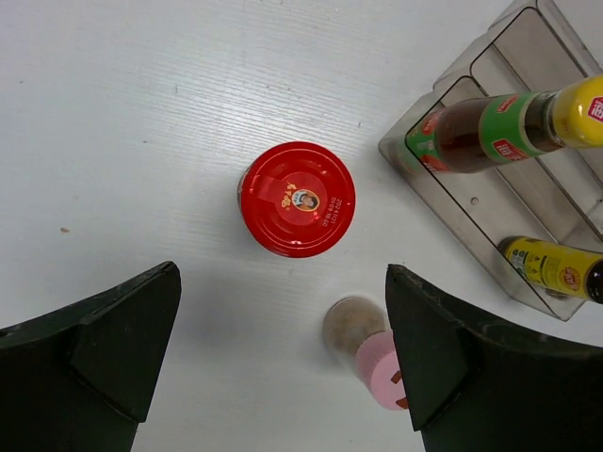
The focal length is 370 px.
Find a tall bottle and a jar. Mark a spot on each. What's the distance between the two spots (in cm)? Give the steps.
Tall bottle: pixel (472, 136), depth ≈ 23.3 cm
Jar: pixel (296, 190), depth ≈ 20.5 cm
Difference in the image plane ≈ 11.8 cm
Depth difference = 23.3 - 20.5 = 2.8 cm
Distance = √(difference in the image plane² + depth difference²) = √(11.8² + 2.8²) = 12.1 cm
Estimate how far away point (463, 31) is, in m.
0.35
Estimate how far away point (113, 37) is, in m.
0.30
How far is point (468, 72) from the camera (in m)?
0.30
